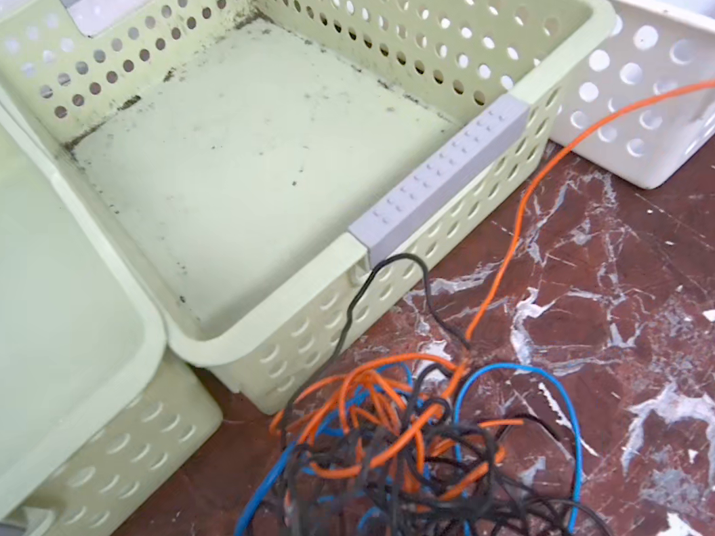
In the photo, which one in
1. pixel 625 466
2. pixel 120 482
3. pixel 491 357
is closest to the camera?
pixel 120 482

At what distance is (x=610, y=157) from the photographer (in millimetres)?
250

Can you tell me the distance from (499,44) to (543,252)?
3.91 inches

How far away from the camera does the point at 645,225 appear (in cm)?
24.0

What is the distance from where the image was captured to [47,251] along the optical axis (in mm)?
268

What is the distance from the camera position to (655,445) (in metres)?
0.187

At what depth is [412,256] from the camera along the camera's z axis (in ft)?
0.644

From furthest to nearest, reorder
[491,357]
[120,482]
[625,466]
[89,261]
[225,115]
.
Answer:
[225,115], [89,261], [491,357], [625,466], [120,482]

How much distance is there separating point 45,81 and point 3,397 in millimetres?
201

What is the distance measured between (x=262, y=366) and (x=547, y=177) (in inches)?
7.32

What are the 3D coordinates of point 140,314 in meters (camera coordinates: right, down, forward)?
(-0.069, 0.014, 0.137)

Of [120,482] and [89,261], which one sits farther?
[89,261]

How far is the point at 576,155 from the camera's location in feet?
0.882

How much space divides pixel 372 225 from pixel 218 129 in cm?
20.5

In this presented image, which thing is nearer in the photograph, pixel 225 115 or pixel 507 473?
pixel 507 473

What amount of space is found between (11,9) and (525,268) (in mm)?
337

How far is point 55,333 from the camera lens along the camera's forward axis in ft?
0.771

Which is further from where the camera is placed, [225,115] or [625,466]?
[225,115]

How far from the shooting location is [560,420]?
19.4 centimetres

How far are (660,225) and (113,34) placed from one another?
0.355 metres

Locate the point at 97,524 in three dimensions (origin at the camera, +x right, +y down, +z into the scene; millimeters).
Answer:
(-103, 95, 164)

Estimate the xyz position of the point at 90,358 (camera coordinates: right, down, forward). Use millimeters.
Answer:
(-142, 45, 225)

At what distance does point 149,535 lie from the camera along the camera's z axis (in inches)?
7.10
